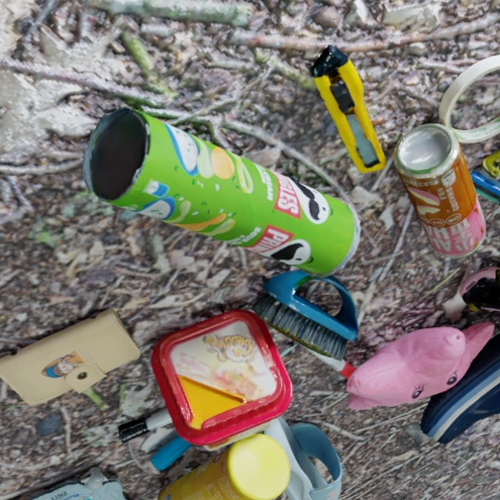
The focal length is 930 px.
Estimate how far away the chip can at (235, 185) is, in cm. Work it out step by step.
Edge pixels: (89, 141), (353, 257)
Physical span parallel to the image plane: about 22.5 cm
Span in pixels = sqrt((353 - 89)^2 + (257 - 141)^2) = 288 px
Depth = focal length * physical span / span in pixels = 930 * 22.5 / 288 = 72.7 cm
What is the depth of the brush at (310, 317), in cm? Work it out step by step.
Edge pixels: (263, 284), (357, 334)
Physical span parallel to the image plane: about 10.4 cm
Span in pixels = sqrt((357 - 263)^2 + (334 - 284)^2) = 106 px
Depth = focal length * physical span / span in pixels = 930 * 10.4 / 106 = 91.2 cm
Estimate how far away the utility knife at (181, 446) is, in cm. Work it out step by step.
Edge pixels: (157, 471), (287, 347)
Physical span parallel to the image plane: about 19.7 cm
Span in pixels = sqrt((287 - 157)^2 + (471 - 347)^2) = 180 px
Depth = focal length * physical span / span in pixels = 930 * 19.7 / 180 = 101.8 cm
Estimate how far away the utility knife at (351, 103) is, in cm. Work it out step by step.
Edge pixels: (324, 49), (381, 170)
Physical span parallel to the image plane: about 10.8 cm
Span in pixels = sqrt((381 - 324)^2 + (170 - 49)^2) = 134 px
Depth = focal length * physical span / span in pixels = 930 * 10.8 / 134 = 75.0 cm
